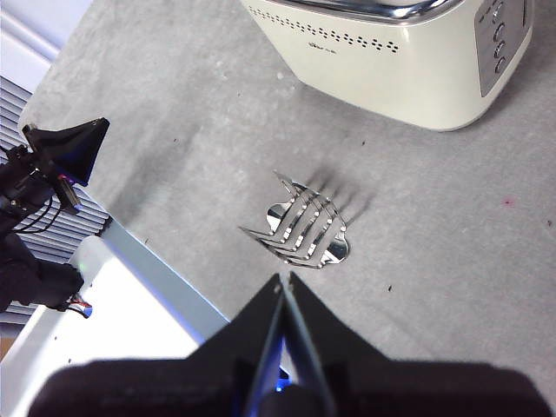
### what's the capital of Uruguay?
Montevideo

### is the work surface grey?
Yes, it's grey.

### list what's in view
Cream toaster, slatted shiny metal piece, black grippers

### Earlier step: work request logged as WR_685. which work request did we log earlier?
The work request logged earlier was WR_685.

### How much should the hand move in the plane normal to the approach direction to point right at the toaster seen at column 391, row 52? [centimeters] No need to be exact.
8 cm to the right / 7 cm up

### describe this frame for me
A wrist camera looks down past dark gripper fingers at a slatted metal piece lying near a cream toaster, with another black gripper at the left edge.

